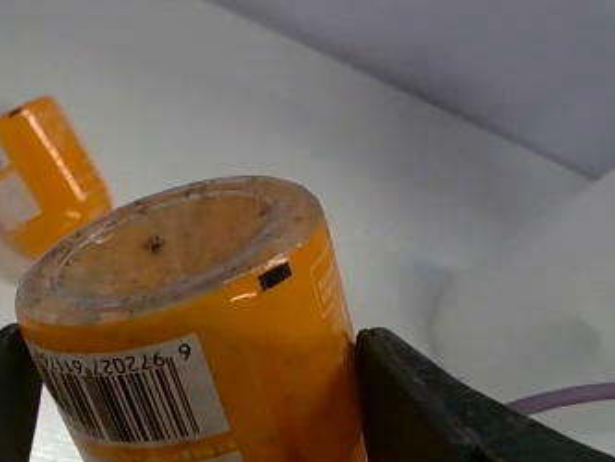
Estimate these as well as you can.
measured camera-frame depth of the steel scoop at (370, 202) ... steel scoop not visible
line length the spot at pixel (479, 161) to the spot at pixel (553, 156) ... 14.3 centimeters
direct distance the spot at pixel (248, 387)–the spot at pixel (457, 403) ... 3.3 centimeters
